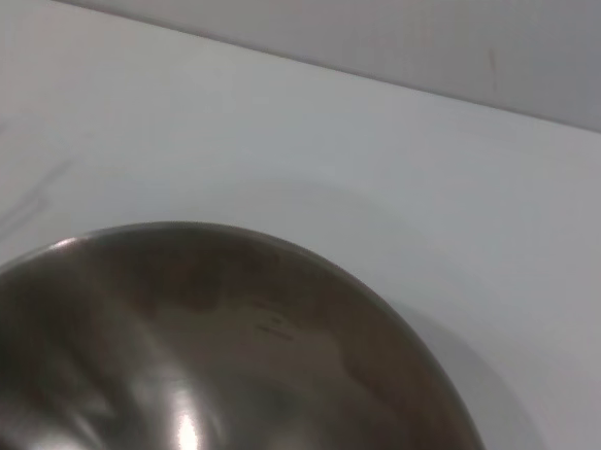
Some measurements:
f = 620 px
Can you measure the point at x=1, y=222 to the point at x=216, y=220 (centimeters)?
About 13.2 cm
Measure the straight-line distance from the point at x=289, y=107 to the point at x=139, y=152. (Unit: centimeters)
About 9.7 cm
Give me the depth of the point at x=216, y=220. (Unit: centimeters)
About 34.6 cm
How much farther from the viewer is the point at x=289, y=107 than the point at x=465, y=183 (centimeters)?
About 6.1 cm
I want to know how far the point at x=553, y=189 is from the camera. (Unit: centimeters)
About 32.2 cm
